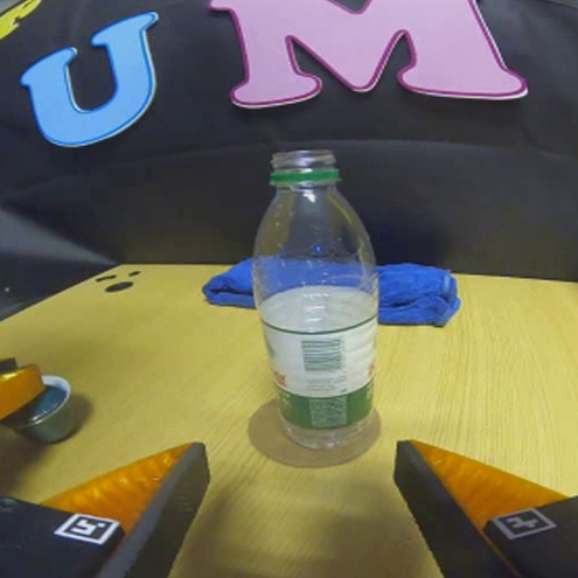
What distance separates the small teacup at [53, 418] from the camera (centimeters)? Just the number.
25.8
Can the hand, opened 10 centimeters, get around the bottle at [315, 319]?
yes
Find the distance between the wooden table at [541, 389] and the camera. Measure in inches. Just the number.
11.1
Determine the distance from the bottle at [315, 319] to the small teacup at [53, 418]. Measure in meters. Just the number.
0.249
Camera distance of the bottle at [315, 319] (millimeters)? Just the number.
189
